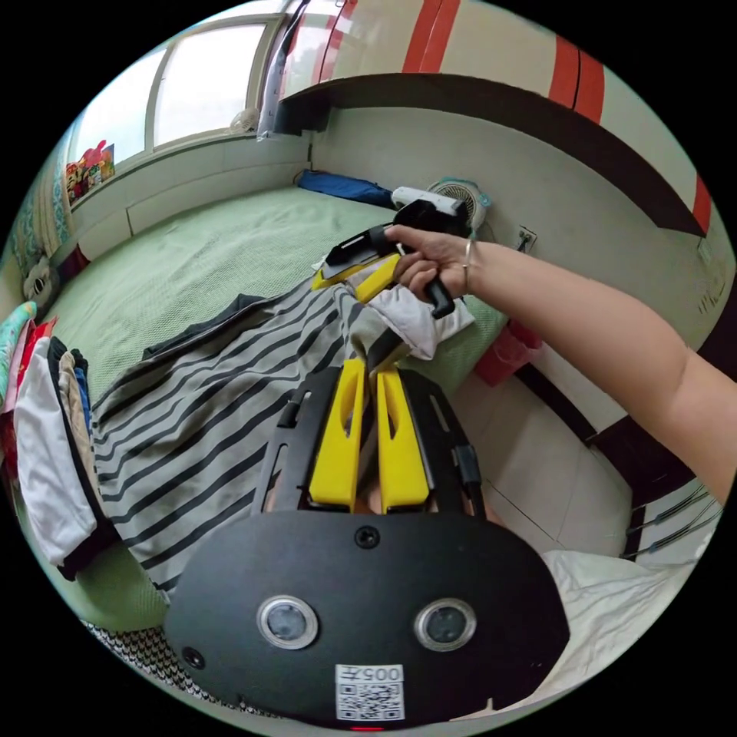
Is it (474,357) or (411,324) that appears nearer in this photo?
(411,324)

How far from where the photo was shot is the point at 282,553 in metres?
0.041

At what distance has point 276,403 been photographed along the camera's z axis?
11.43 inches

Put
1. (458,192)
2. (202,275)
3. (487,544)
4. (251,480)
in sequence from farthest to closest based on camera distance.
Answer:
(458,192)
(202,275)
(251,480)
(487,544)

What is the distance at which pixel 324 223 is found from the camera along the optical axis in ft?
2.504

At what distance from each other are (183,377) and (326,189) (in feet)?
4.730

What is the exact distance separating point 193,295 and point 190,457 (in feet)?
1.381

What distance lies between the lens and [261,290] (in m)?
0.458

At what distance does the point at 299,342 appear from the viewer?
36.5cm

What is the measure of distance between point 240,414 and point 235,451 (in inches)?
2.12

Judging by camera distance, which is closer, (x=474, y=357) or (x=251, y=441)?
(x=251, y=441)

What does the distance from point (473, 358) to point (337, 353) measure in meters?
0.371

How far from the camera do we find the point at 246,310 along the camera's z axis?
380mm

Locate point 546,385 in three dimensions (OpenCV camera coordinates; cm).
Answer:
(113.7, 7.5, 111.3)

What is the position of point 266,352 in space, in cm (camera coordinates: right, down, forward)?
(-17.8, -3.5, 34.4)

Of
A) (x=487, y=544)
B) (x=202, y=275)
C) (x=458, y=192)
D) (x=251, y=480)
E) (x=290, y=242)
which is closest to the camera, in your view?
(x=487, y=544)

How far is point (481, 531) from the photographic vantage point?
1.81 inches

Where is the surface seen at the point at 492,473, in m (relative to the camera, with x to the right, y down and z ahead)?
(0.574, 0.469, 0.855)

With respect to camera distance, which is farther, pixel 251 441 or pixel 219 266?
pixel 219 266

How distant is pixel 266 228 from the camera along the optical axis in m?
0.694

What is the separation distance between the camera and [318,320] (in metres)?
0.386

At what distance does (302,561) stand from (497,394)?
4.318ft

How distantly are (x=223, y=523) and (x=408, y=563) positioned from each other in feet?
0.984
